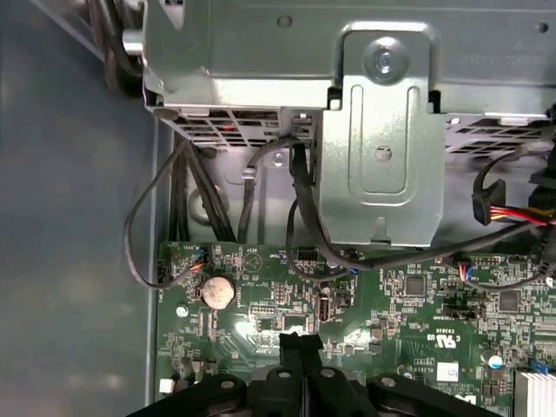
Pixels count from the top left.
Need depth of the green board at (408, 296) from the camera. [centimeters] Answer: ~21.5 centimeters
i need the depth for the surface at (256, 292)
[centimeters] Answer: ~21.8 centimeters
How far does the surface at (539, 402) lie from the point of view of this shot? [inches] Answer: ~8.0 inches
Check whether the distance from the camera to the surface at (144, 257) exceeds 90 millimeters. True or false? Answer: true
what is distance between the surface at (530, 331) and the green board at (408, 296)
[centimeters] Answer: ~7.8 centimeters
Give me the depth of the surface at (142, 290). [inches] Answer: ~8.0 inches
